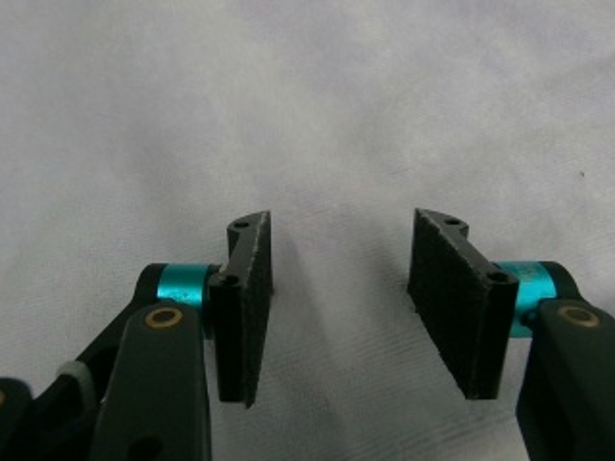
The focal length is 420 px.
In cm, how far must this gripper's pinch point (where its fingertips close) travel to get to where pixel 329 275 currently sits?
3.6

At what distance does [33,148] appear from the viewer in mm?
175

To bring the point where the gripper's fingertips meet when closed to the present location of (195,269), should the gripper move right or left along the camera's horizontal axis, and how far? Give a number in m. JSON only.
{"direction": "left", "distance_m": 0.028}

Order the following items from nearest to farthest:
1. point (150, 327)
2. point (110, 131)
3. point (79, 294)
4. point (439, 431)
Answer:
point (150, 327) < point (439, 431) < point (79, 294) < point (110, 131)

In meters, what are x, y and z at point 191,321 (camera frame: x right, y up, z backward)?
(-0.018, -0.014, -0.065)

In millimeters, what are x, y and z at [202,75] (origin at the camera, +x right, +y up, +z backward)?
(-45, 67, -179)

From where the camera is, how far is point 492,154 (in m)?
0.159

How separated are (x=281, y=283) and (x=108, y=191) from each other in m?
0.081

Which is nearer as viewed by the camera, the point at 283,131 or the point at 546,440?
the point at 546,440

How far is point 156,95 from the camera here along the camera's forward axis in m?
0.177

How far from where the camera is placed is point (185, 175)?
0.165 m

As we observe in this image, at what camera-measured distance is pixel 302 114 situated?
0.562 ft

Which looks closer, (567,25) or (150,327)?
(150,327)

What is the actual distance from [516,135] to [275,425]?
0.136m

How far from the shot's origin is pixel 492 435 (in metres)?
0.122

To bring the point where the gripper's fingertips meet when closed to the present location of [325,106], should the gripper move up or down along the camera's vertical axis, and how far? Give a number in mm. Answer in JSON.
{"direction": "up", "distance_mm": 57}

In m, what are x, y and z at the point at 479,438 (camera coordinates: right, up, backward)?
(0.050, -0.061, -0.123)

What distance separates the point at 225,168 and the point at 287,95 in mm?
41

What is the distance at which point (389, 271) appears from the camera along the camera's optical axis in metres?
0.147

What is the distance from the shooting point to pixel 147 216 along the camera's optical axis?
161mm

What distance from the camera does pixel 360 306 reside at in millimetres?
143

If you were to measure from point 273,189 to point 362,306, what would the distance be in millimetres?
56

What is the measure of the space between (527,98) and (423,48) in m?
0.046

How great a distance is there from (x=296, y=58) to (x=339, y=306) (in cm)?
10.7

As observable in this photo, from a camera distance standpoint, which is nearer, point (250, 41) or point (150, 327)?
point (150, 327)

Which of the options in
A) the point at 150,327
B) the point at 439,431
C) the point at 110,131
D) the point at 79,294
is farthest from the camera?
the point at 110,131

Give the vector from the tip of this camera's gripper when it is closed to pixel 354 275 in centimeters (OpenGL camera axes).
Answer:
(1.0, -0.9, -3.4)
